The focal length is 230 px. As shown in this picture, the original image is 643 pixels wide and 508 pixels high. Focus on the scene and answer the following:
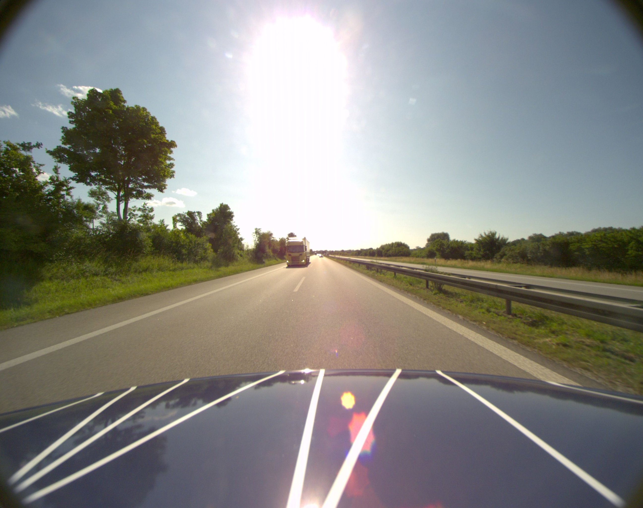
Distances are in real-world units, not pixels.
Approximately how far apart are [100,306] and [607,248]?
1355 inches

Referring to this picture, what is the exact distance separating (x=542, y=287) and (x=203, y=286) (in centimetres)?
1703

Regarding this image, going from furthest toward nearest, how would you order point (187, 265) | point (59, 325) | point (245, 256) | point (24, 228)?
point (245, 256), point (187, 265), point (24, 228), point (59, 325)

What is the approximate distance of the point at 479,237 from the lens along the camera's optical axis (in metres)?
36.4

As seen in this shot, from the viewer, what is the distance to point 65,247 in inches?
403

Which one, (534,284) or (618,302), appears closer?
(618,302)

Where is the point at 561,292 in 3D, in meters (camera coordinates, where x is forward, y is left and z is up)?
(9.31, -9.84, -1.48)

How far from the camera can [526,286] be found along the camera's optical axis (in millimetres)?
10908

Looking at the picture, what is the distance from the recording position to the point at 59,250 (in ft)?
33.4

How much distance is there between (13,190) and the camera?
11.7m

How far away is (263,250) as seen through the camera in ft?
147

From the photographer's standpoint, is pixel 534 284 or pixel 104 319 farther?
pixel 534 284

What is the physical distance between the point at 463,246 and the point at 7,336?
48866mm

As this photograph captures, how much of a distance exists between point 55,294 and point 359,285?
1239cm

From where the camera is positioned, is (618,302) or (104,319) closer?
(104,319)

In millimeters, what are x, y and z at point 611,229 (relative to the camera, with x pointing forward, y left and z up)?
(19397, -24845, 2313)

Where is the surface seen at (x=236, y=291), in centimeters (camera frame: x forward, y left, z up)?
(1068, 408, -163)

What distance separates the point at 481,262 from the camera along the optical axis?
115ft

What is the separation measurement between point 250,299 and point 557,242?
31.8 meters

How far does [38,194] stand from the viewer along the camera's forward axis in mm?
12482

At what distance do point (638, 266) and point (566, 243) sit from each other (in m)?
5.15

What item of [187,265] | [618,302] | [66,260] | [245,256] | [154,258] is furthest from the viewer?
[245,256]

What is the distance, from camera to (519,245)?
29376 millimetres
